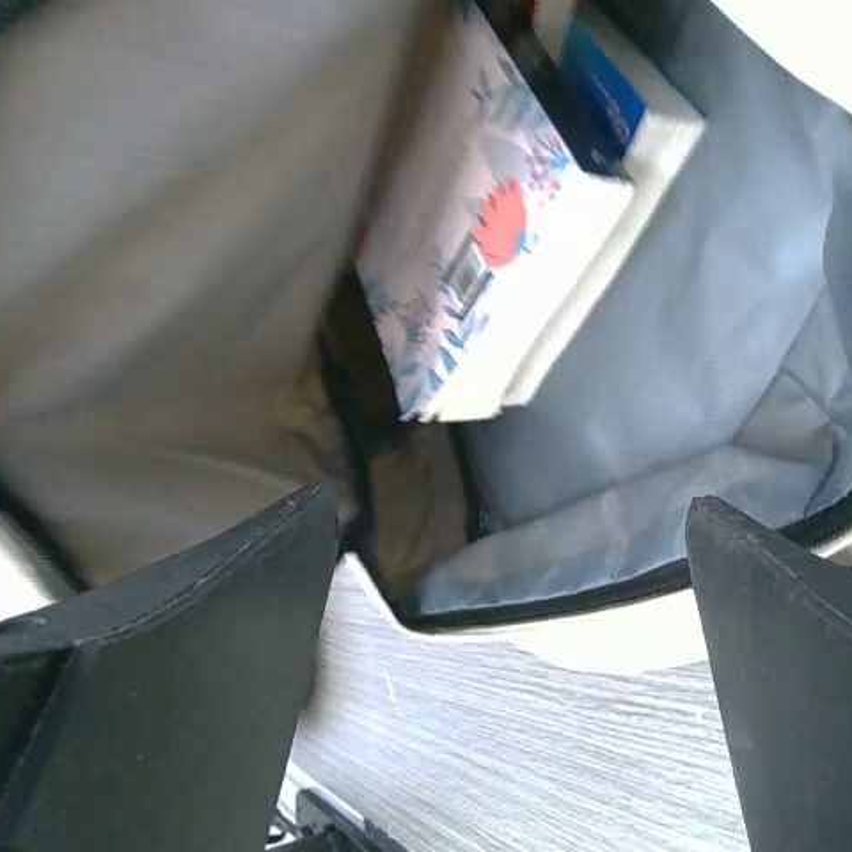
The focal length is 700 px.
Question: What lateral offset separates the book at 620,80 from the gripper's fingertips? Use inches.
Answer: 1.5 inches right, more or less.

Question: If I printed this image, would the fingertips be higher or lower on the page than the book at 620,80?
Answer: The fingertips are lower in the image.

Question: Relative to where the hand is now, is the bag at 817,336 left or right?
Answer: Right, I think.

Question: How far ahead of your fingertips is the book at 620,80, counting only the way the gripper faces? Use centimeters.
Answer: Around 17.7 centimeters to go.

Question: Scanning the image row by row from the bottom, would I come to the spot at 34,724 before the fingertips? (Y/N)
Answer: Y.

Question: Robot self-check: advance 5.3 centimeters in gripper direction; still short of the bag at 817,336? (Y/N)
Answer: Y

